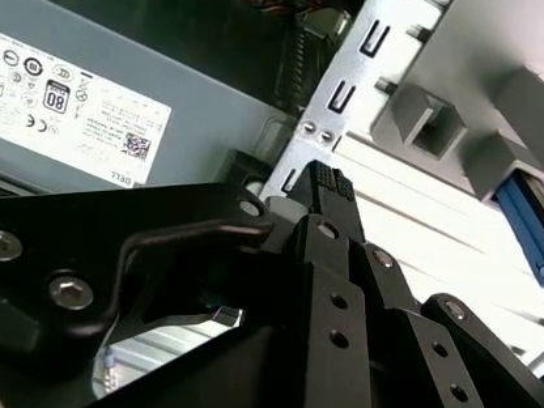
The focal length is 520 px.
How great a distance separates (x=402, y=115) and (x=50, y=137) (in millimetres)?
222

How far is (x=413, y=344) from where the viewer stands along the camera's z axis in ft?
0.301

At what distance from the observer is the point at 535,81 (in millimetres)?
315

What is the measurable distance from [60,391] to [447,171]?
35.1cm

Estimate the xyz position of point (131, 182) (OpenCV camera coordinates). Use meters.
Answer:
(-0.059, -0.009, 0.221)

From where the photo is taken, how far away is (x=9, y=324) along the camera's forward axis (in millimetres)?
67

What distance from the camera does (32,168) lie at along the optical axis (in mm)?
221

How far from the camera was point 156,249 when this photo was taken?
9.4 centimetres

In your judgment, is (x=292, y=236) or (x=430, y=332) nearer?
(x=430, y=332)

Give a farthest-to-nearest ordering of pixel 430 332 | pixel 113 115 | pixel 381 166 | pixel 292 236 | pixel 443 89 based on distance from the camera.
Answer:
pixel 381 166
pixel 443 89
pixel 113 115
pixel 292 236
pixel 430 332

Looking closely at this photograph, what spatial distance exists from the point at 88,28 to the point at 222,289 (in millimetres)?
126

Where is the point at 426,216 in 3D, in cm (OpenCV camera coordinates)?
(12.2, 1.0, 40.4)

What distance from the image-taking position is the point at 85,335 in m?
0.069

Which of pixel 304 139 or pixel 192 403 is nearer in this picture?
pixel 192 403

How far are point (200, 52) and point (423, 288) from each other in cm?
31.0

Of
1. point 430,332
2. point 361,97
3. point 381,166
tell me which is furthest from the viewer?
point 381,166

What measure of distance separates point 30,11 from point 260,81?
88mm

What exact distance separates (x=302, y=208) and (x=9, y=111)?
0.443ft

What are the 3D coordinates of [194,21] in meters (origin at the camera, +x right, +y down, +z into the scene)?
(-0.035, -0.083, 0.240)

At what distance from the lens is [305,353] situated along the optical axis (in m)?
0.076

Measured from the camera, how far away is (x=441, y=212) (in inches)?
15.81

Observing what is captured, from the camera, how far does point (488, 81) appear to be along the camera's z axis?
0.341m
